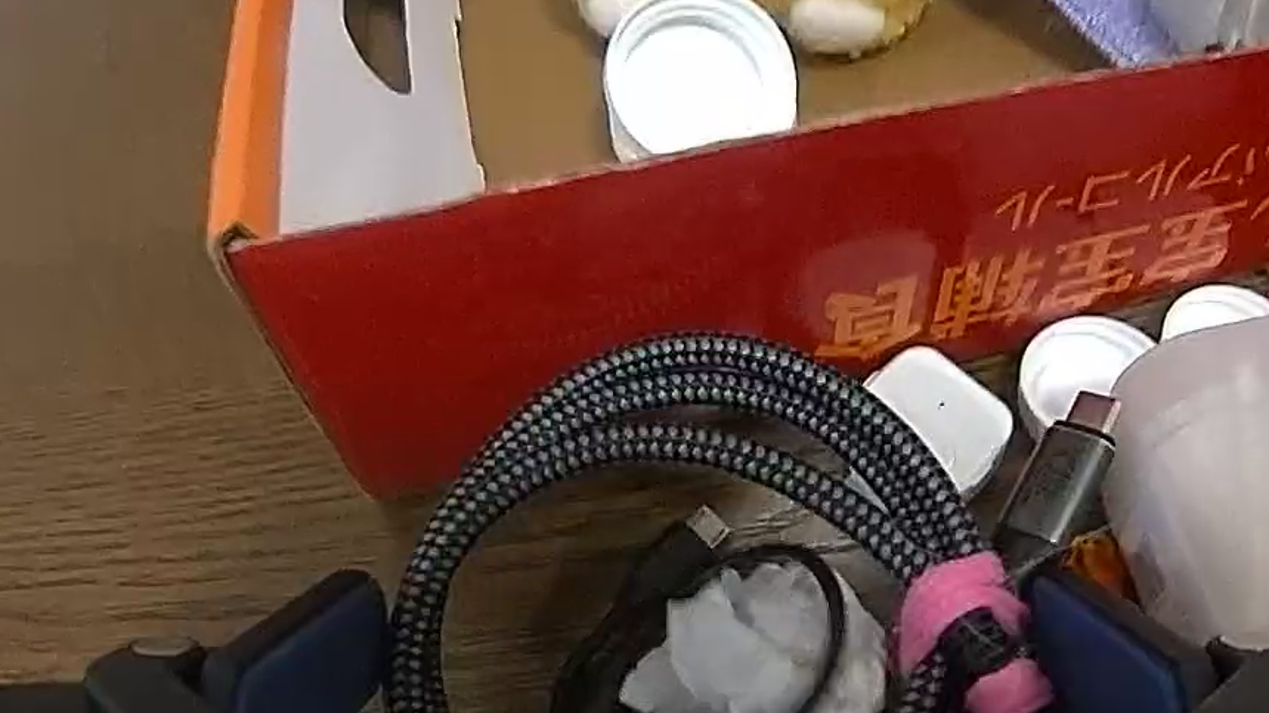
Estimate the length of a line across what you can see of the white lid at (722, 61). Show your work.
Actual size ≈ 4.1 cm
Edge pixels: (602, 82), (792, 50)
Apparent size = √((792 − 602)² + (82 − 50)²) = 193 px
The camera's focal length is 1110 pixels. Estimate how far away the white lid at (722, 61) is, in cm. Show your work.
Depth = focal length × actual size / apparent size = 1110 × 4.1 / 193 = 23.6 cm
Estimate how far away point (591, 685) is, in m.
0.17
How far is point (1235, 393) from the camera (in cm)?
15.5
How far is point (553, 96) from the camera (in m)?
0.27
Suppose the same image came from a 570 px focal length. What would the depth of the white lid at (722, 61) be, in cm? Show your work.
Depth = focal length × actual size / apparent size = 570 × 4.1 / 193 = 12.1 cm
